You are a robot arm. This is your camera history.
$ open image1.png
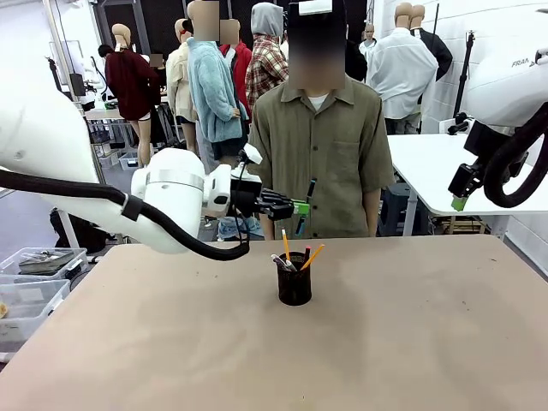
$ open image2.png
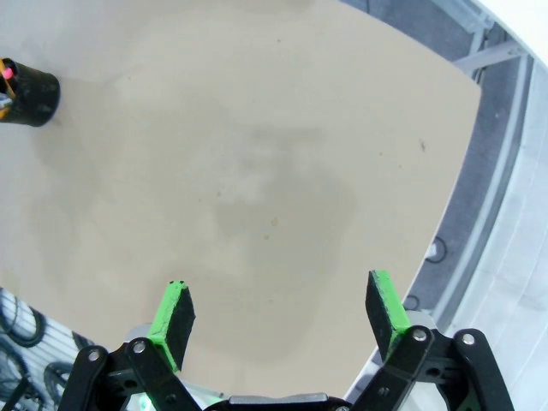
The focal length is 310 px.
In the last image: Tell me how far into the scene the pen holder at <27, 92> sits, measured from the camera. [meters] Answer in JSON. {"value_m": 0.268}
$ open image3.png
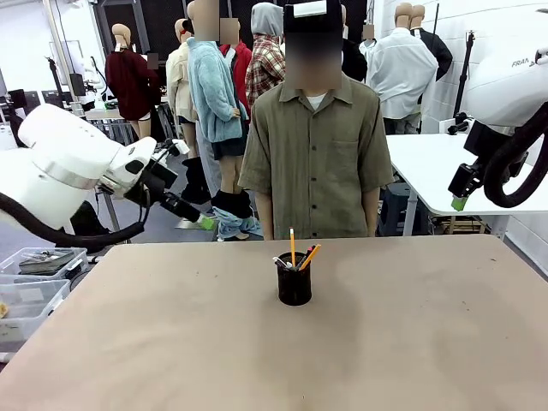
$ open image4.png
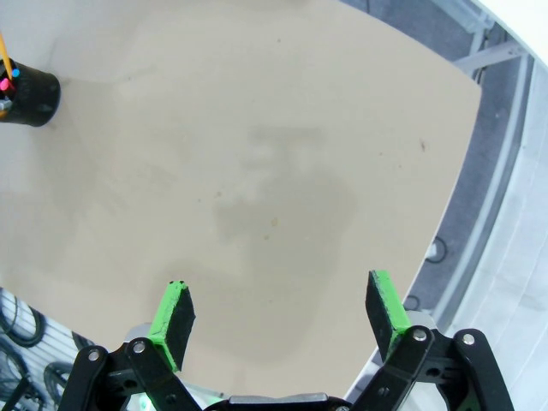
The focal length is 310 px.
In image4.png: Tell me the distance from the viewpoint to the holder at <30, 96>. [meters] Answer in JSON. {"value_m": 0.277}
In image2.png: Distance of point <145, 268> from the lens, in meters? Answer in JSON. {"value_m": 0.391}
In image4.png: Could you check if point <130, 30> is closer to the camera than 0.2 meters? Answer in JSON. {"value": false}
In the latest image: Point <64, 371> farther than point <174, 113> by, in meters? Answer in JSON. {"value_m": 0.191}
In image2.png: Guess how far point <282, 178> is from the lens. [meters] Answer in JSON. {"value_m": 0.386}
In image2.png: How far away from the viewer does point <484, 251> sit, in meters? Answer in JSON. {"value_m": 1.266}
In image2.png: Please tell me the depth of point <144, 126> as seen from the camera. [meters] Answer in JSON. {"value_m": 0.360}
